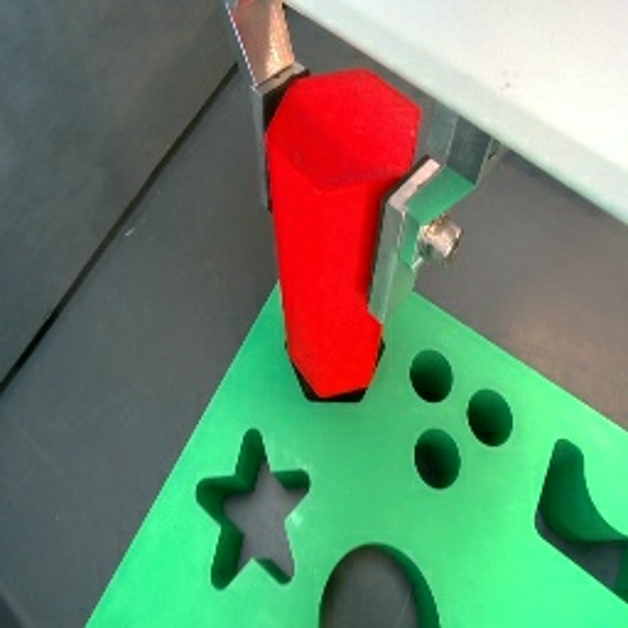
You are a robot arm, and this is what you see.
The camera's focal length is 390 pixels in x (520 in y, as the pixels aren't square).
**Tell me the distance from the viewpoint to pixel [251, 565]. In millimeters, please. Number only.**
176

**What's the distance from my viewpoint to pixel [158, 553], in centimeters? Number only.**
18.0

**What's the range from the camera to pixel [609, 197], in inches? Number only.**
2.5

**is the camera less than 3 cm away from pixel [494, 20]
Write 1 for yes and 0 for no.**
0

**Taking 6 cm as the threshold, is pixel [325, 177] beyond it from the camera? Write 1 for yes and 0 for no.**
1

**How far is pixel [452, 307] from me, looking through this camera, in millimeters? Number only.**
265

